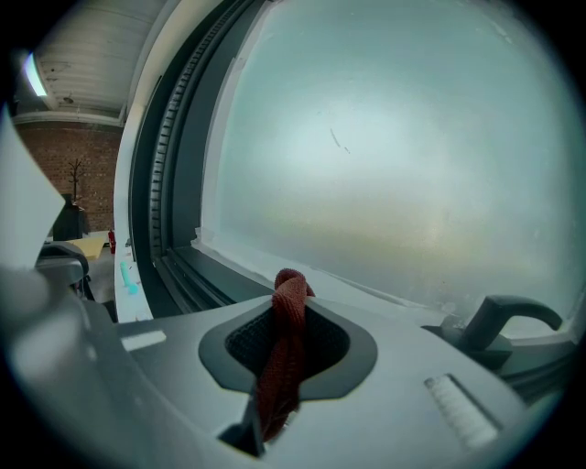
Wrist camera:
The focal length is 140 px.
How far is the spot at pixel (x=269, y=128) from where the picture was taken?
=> approximately 14.1 cm
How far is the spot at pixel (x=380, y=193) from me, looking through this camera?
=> approximately 9.7 cm
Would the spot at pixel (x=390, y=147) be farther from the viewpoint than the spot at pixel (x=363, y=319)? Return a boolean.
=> true
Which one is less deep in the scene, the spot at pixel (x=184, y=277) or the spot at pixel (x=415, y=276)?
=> the spot at pixel (x=415, y=276)
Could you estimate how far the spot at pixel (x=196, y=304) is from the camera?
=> approximately 11.7 cm
